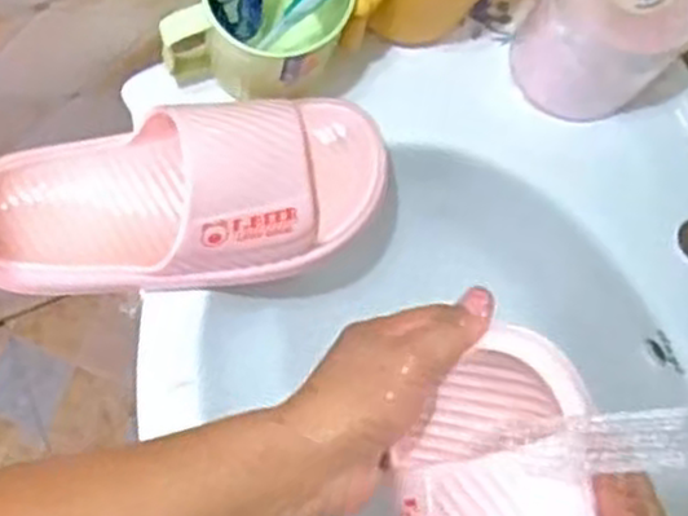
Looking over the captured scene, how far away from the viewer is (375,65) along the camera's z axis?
24.93 inches

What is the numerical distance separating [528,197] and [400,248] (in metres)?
0.10

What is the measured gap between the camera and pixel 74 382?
1291 mm

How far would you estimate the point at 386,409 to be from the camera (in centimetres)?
44.5

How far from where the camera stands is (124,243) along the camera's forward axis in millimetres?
573

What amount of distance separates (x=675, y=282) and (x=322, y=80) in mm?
248

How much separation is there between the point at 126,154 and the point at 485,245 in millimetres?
256

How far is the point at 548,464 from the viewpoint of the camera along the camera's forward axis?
18.16 inches

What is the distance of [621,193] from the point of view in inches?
24.94

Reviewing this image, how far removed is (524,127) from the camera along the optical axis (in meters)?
0.64

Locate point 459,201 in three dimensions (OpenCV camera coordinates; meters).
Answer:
(0.075, -0.039, 0.666)

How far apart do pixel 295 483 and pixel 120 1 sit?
30.9cm

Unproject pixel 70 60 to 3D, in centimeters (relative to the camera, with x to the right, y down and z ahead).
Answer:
(-18.2, -13.2, 61.4)

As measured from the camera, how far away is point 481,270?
687mm

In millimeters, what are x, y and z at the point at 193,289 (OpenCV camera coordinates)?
(-91, 19, 573)

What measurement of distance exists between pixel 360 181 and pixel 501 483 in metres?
0.21

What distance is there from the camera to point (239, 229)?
545 millimetres
